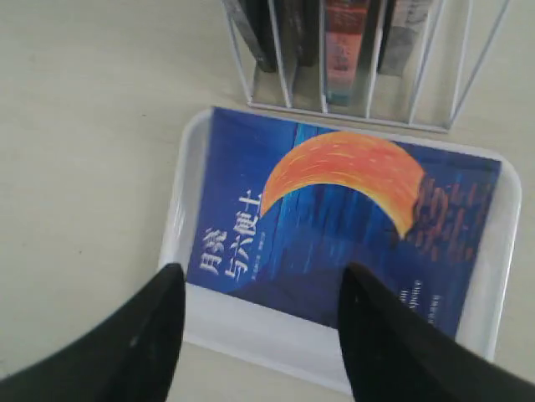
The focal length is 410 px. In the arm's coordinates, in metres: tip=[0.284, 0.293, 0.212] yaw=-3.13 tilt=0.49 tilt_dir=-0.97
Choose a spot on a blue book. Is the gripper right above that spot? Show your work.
Blue book: pixel (334, 218)
Spot straight below the gripper: (334, 237)
Gap right in the picture ≈ 0.000 m
Gap up in the picture ≈ 0.014 m
Picture right, in the arm's axes = (cos(yaw), sin(yaw)) = (cos(-3.13), sin(-3.13)) = (-1.000, -0.012)
Picture up, in the arm's axes = (-sin(yaw), cos(yaw)) = (0.012, -1.000)
Move = gap right * picture right + gap up * picture up = 0.000 * (-1.000, -0.012) + 0.014 * (0.012, -1.000) = (0.000, -0.014) m
Goal = tip + move = (0.284, 0.293) + (0.000, -0.014) = (0.284, 0.279) m
Length of the move = sqrt(0.000^2 + (-0.014)^2) = 0.014 m
Lined up (within 0.02 m)? 0.014 < 0.02, so yes
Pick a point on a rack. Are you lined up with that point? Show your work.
Rack: pixel (351, 117)
Spot straight below the gripper: (334, 237)
Gap right in the picture ≈ 0.011 m
Gap up in the picture ≈ 0.094 m
Picture right, in the arm's axes = (cos(yaw), sin(yaw)) = (cos(-3.13), sin(-3.13)) = (-1.000, -0.012)
Picture up, in the arm's axes = (-sin(yaw), cos(yaw)) = (0.012, -1.000)
Move = gap right * picture right + gap up * picture up = 0.011 * (-1.000, -0.012) + 0.094 * (0.012, -1.000) = (-0.010, -0.094) m
Goal = tip + move = (0.284, 0.293) + (-0.010, -0.094) = (0.274, 0.199) m
Length of the move = sqrt((-0.010)^2 + (-0.094)^2) = 0.095 m
Lined up (within 0.02 m)? 0.095 >= 0.02, so no
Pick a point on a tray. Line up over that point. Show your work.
Tray: pixel (243, 331)
Spot straight below the gripper: (334, 237)
Gap right in the picture ≈ -0.073 m
Gap up in the picture ≈ -0.080 m
Picture right, in the arm's axes = (cos(yaw), sin(yaw)) = (cos(-3.13), sin(-3.13)) = (-1.000, -0.012)
Picture up, in the arm's axes = (-sin(yaw), cos(yaw)) = (0.012, -1.000)
Move = gap right * picture right + gap up * picture up = -0.073 * (-1.000, -0.012) + (-0.080) * (0.012, -1.000) = (0.072, 0.081) m
Goal = tip + move = (0.284, 0.293) + (0.072, 0.081) = (0.356, 0.374) m
Length of the move = sqrt(0.072^2 + 0.081^2) = 0.108 m
Lined up before the move (within 0.02 m)? 0.108 >= 0.02, so no
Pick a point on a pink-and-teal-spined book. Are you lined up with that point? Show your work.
Pink-and-teal-spined book: pixel (344, 43)
Spot straight below the gripper: (334, 237)
Gap right in the picture ≈ 0.015 m
Gap up in the picture ≈ 0.104 m
Picture right, in the arm's axes = (cos(yaw), sin(yaw)) = (cos(-3.13), sin(-3.13)) = (-1.000, -0.012)
Picture up, in the arm's axes = (-sin(yaw), cos(yaw)) = (0.012, -1.000)
Move = gap right * picture right + gap up * picture up = 0.015 * (-1.000, -0.012) + 0.104 * (0.012, -1.000) = (-0.014, -0.104) m
Goal = tip + move = (0.284, 0.293) + (-0.014, -0.104) = (0.270, 0.189) m
Length of the move = sqrt((-0.014)^2 + (-0.104)^2) = 0.105 m
Lined up (within 0.02 m)? 0.105 >= 0.02, so no
